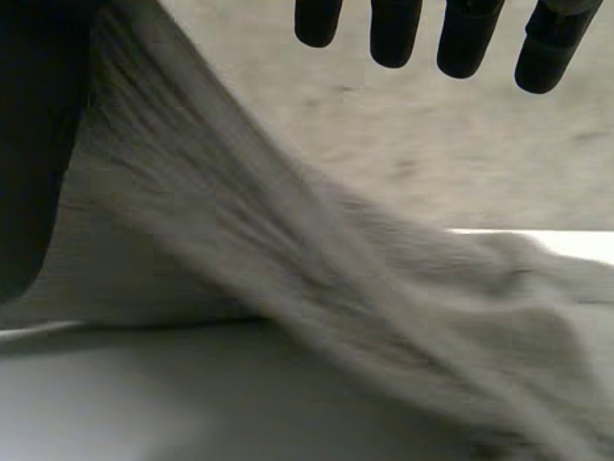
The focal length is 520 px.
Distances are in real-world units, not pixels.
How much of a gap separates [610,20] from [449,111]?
0.621 ft

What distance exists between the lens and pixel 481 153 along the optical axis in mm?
618

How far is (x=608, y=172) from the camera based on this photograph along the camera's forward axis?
0.60m

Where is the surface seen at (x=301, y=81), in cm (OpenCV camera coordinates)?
(-0.7, -18.0, 63.5)

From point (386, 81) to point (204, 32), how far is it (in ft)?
0.76

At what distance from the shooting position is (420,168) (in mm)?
632

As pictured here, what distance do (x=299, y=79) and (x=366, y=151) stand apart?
0.12 metres

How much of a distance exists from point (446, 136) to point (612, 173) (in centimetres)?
19.0

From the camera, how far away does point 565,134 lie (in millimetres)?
600

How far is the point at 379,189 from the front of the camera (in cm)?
64.4

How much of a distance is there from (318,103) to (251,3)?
0.14m

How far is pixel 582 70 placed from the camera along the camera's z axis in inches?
23.07

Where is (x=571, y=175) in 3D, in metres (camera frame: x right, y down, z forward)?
(0.305, -0.064, 0.607)

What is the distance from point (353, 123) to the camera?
0.64m

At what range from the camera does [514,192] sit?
62.0 centimetres

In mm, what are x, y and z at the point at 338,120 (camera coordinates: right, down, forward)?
(38, -132, 637)

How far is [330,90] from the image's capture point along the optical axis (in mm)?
632

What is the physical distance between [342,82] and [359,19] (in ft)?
0.24
